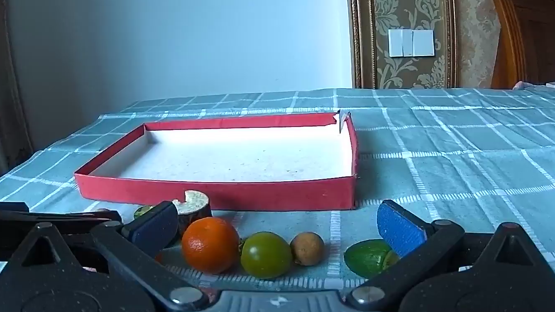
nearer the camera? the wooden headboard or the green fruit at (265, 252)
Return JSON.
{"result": "green fruit"}
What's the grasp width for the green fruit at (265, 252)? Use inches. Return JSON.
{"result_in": 1.4}
